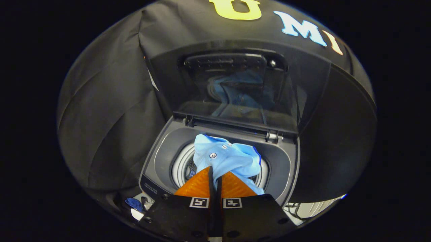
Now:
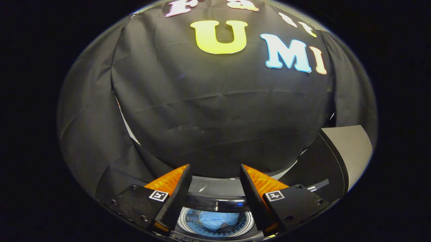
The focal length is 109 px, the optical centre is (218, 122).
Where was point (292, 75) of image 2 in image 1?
[309, 43]
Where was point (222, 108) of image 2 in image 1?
hidden
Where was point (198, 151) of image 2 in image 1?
hidden
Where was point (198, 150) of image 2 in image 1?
hidden
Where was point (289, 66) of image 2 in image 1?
[304, 36]
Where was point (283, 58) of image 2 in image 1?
[298, 30]
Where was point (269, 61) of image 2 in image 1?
[284, 29]
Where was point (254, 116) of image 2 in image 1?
hidden
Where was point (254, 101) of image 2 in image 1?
hidden
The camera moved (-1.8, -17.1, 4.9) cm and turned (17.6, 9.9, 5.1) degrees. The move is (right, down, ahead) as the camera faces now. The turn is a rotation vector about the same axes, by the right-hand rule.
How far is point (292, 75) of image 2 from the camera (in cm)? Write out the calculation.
Match in image 1: (309, 43)
Lens distortion: too large to triangulate
Estimated depth ≈ 51.6 cm
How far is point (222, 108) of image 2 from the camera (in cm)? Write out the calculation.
Match in image 1: hidden, so can't triangulate
Estimated depth ≈ 62.3 cm
